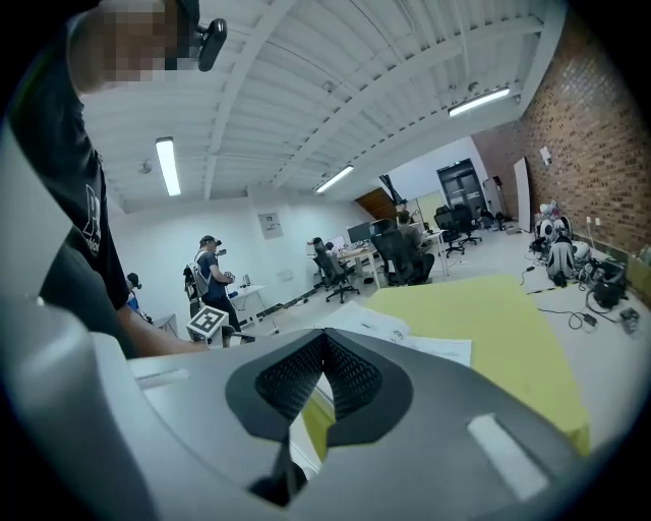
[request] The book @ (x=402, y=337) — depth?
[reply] 34.3 centimetres
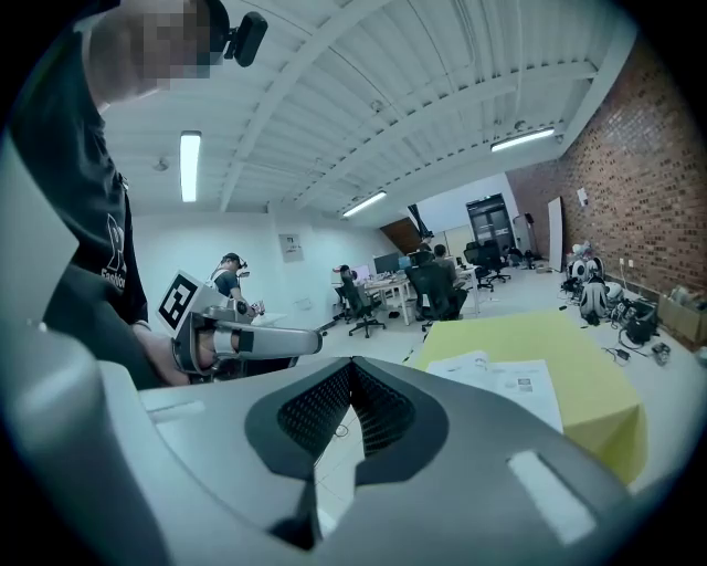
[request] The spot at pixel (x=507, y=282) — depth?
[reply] 318.3 centimetres
